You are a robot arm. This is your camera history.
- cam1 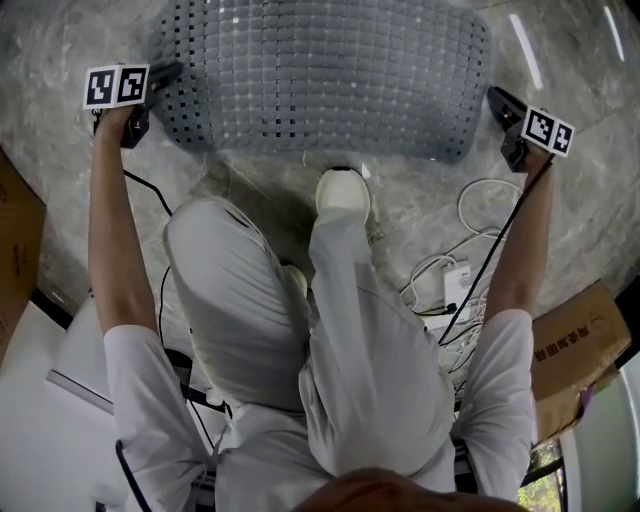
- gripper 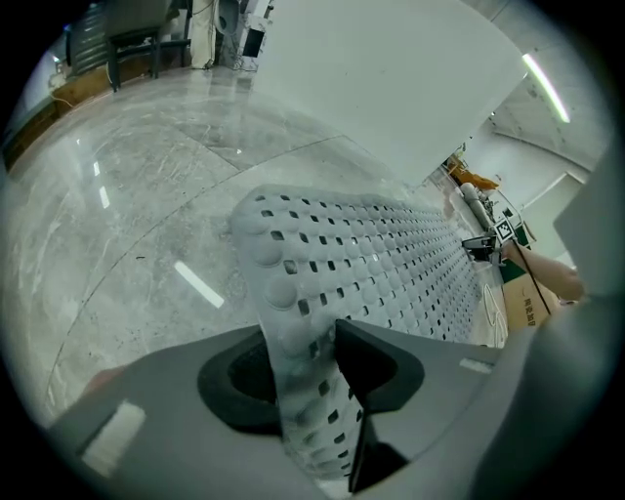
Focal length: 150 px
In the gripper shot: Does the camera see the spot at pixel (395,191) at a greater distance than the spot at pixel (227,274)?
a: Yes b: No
a
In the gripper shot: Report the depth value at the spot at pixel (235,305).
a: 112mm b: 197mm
a
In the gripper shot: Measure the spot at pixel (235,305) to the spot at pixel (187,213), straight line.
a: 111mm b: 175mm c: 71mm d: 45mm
a
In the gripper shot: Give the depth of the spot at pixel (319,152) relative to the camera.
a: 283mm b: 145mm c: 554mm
a
